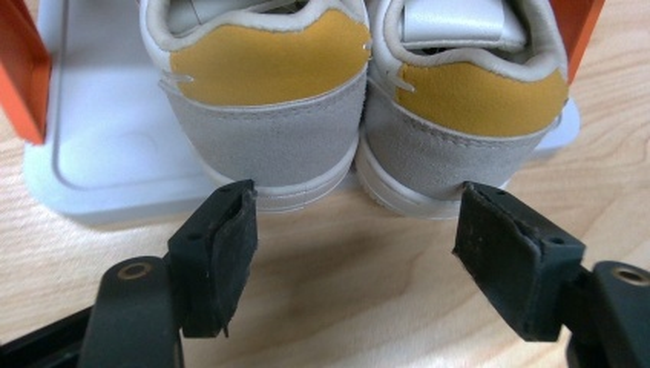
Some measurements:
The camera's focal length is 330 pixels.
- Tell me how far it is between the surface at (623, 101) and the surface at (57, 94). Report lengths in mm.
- I get 283 millimeters.
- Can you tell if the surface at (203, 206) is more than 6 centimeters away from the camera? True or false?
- True.
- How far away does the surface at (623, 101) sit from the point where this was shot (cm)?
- Roughly 18.8 centimeters.
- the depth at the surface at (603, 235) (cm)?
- About 15.5 centimeters.
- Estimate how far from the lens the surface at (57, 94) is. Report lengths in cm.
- The surface at (57, 94) sits about 13.2 centimeters away.
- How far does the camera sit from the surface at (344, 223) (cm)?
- The camera is 13.9 centimeters from the surface at (344, 223).
